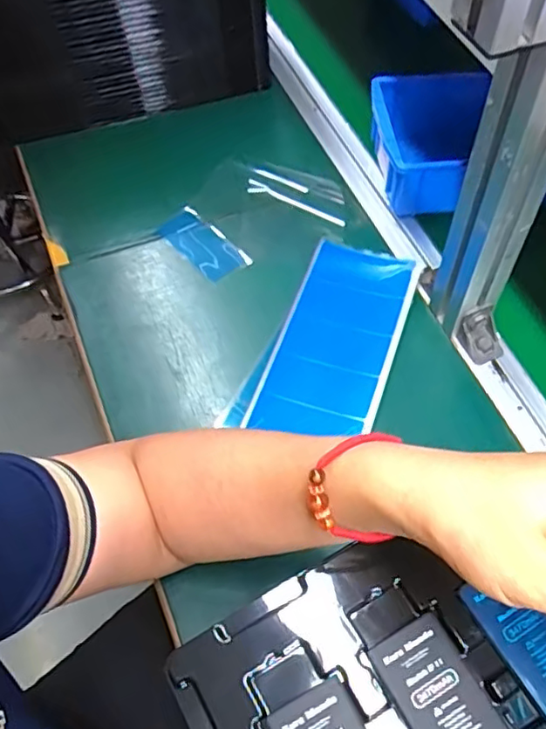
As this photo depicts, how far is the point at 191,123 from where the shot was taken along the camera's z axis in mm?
720

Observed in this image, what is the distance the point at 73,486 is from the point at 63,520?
0.079 ft

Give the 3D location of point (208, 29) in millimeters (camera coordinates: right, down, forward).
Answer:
(-64, -342, 660)

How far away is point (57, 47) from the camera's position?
62.7 centimetres

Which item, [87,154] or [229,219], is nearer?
[229,219]

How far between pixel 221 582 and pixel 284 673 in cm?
12.5

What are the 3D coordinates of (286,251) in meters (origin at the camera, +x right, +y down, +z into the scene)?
(0.015, -0.104, 0.579)

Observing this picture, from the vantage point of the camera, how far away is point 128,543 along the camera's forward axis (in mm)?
361

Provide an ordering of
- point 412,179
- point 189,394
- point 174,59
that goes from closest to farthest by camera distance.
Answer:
1. point 189,394
2. point 412,179
3. point 174,59

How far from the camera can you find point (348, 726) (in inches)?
11.07

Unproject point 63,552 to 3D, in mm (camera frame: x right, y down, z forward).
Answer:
(-108, 99, 308)

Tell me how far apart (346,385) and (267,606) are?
22.7cm

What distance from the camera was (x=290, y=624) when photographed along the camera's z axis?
306 mm

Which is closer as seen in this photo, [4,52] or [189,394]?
[189,394]

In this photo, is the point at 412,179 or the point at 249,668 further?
the point at 412,179

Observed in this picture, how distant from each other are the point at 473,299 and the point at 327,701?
326 millimetres

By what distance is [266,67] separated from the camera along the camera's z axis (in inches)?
27.60

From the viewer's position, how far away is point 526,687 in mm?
284

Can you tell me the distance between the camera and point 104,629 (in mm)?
594

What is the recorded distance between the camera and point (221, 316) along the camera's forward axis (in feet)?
1.812

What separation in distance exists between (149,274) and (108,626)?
1.168 feet

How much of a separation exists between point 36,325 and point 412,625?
4.338 ft

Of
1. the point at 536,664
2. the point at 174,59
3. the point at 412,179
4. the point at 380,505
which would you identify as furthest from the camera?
the point at 174,59
